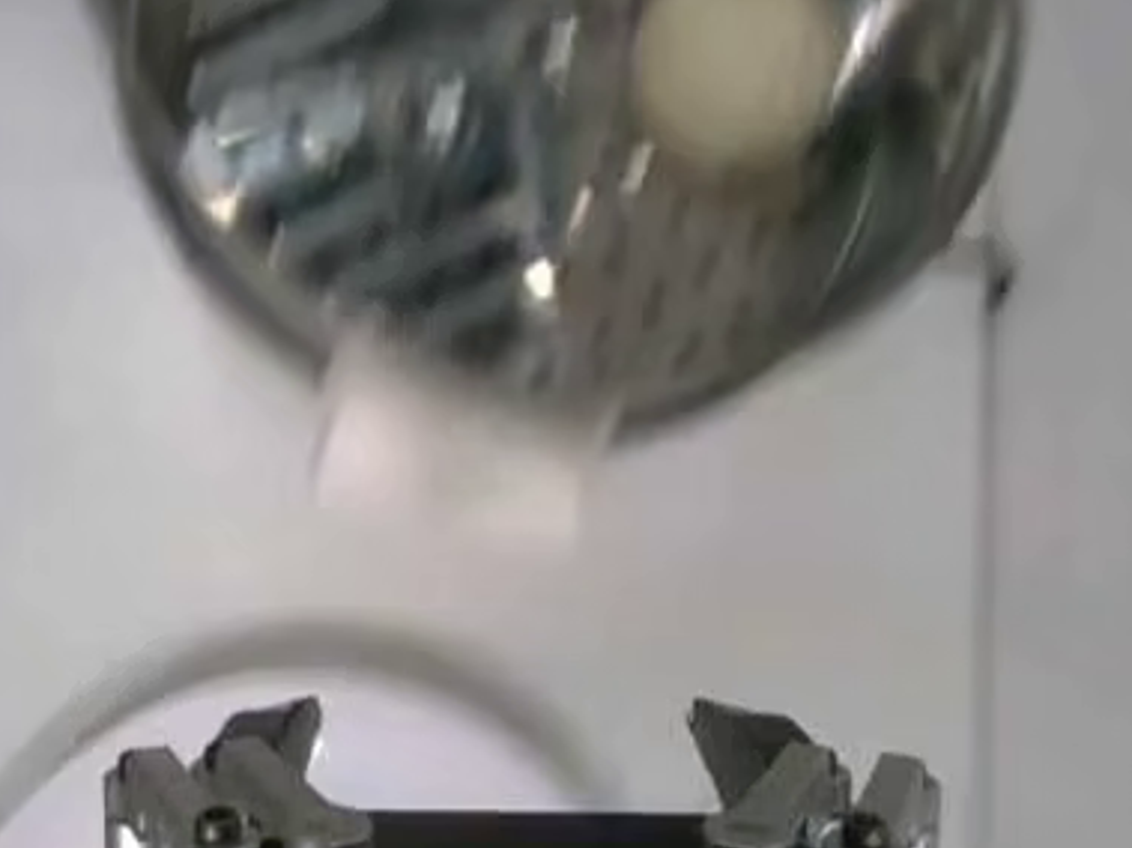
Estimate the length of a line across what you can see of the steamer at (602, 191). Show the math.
True size ≈ 25.5 cm
Endpoints: (156, 191), (978, 191)
Apparent size = 978 − 156 = 822 px
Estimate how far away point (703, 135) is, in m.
0.349
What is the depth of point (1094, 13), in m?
0.578
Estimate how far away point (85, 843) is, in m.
0.421
